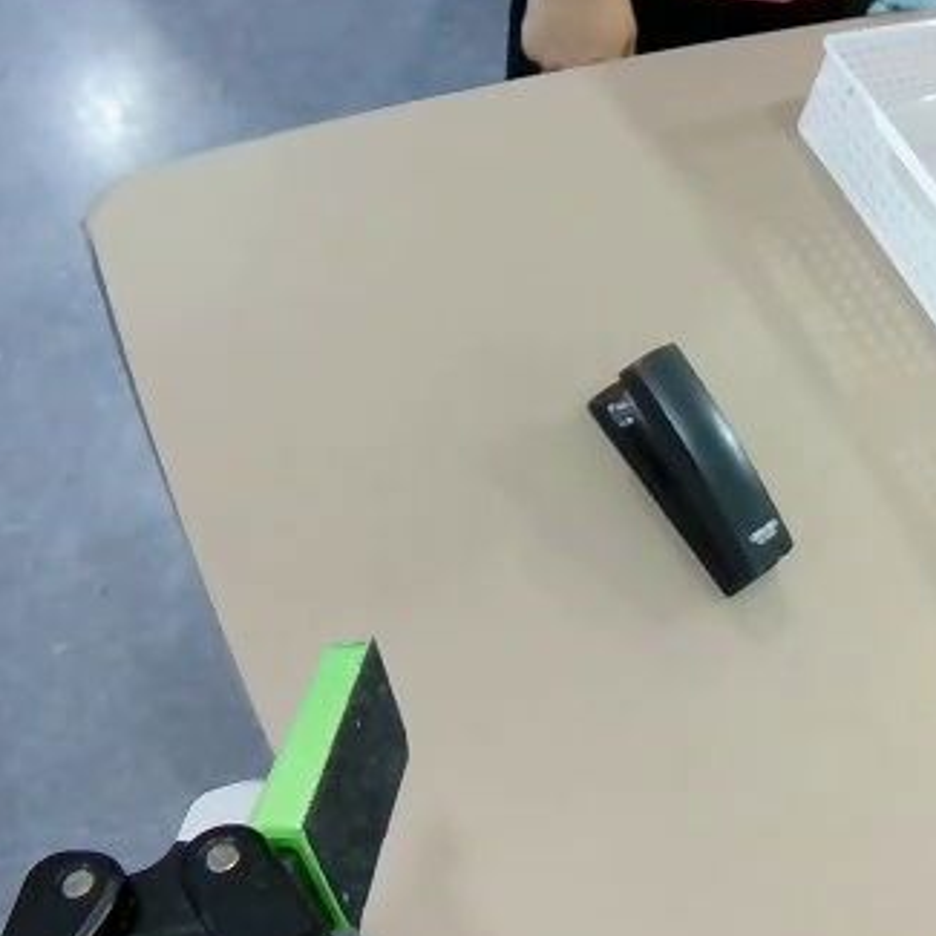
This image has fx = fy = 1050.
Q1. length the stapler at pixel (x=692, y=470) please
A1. Approx. 4.4 in.

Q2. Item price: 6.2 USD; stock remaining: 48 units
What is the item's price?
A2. The item's price is 6.2 USD.

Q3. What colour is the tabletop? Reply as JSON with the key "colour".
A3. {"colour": "beige"}

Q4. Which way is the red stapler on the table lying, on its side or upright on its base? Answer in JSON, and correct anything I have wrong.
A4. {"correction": "The stapler is black, not red.", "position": "on its side"}

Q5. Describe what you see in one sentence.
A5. A black stapler lies on a beige table, with part of a white plastic basket at the right, a person's hand at the far edge, and my green and black gripper finger at the lower left.

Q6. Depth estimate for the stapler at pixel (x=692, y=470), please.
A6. Approx. 18.3 in.

